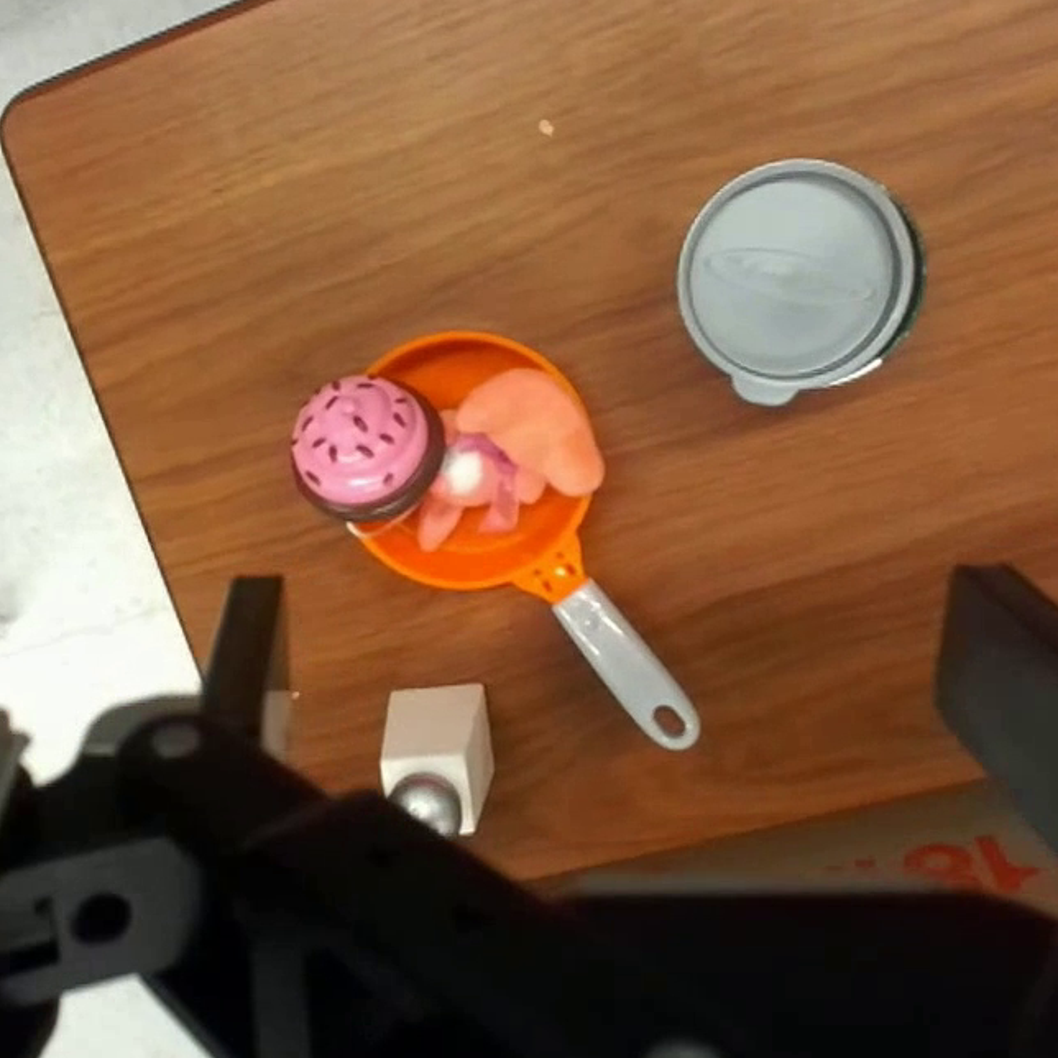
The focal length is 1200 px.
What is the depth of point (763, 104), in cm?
39.6
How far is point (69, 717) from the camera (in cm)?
131.5
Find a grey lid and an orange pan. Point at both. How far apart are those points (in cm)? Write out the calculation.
Grey lid: pixel (802, 270), depth ≈ 35.2 cm
Orange pan: pixel (524, 557), depth ≈ 41.0 cm
Offset in the image plane ≈ 11.5 cm
Depth offset = 41.0 - 35.2 = 5.8 cm
Total distance = √(offset in the image plane² + depth offset²) = √(11.5² + 5.8²) = 12.9 cm
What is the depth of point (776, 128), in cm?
39.7
